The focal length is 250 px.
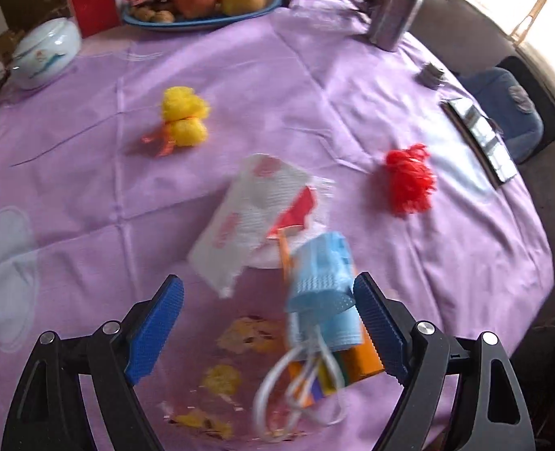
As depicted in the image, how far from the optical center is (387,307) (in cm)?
8.5

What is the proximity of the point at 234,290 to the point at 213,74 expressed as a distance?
0.787ft

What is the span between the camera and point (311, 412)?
5.90 inches

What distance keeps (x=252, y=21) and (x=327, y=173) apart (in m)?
0.293

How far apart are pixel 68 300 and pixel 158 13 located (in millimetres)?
419

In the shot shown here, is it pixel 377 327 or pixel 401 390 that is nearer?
pixel 377 327

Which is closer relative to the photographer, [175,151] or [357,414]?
[357,414]

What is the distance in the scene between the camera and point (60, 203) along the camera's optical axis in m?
0.169

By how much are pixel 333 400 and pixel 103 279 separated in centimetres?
20.2

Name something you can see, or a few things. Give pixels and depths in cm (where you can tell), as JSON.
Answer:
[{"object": "blue face mask", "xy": [322, 284], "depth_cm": 11.8}, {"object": "clear wrapper", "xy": [228, 376]}, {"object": "orange carton", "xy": [363, 360], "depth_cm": 11.2}, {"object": "white napkin", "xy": [256, 214]}]

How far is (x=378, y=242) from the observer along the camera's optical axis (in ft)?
0.677

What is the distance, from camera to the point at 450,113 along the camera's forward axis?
30.2 cm

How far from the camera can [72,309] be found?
0.144 m

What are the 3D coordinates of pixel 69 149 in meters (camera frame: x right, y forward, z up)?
(-0.221, 0.187, 0.077)

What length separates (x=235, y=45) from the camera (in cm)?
27.5

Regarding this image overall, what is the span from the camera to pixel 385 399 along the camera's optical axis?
0.158m

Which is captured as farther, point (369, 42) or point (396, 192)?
point (369, 42)

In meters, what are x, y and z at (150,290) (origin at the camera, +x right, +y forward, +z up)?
(-0.093, 0.164, -0.050)
